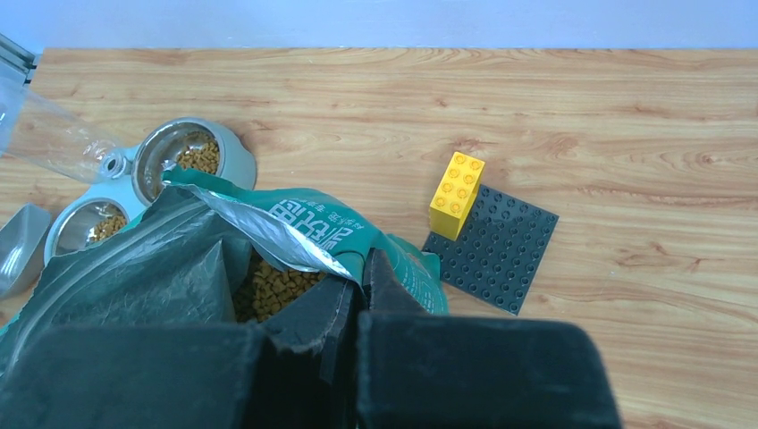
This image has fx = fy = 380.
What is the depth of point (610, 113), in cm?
48.0
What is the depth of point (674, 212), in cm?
43.7
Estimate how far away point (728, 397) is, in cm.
38.2
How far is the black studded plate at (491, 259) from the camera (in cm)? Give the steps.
Physical size ≈ 12.6 cm
Opposite edges: (466, 291), (507, 195)
Size in the image = √((507 − 466)² + (291 − 195)²) = 104 px
Depth = focal length × physical size / size in the image = 380 × 12.6 / 104 = 46.0 cm
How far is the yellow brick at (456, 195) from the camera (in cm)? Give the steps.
Physical size ≈ 3.5 cm
Opposite edges: (438, 187), (472, 202)
Size in the image = √((472 − 438)² + (202 − 187)²) = 37 px
Depth = focal length × physical size / size in the image = 380 × 3.5 / 37 = 35.9 cm
